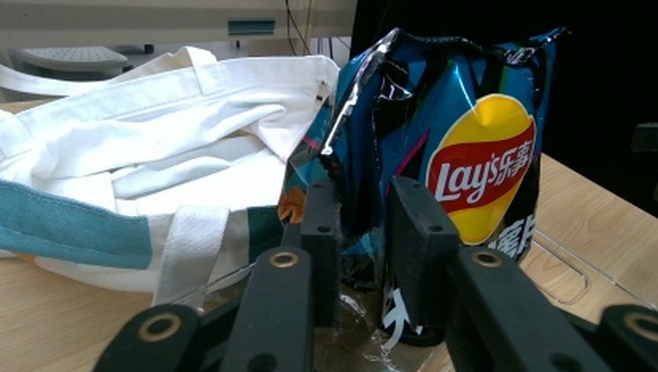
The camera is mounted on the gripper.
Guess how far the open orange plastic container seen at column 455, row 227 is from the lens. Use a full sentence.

I can't spot any open orange plastic container.

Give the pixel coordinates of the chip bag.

column 476, row 155

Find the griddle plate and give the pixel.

No griddle plate in view, so I can't say.

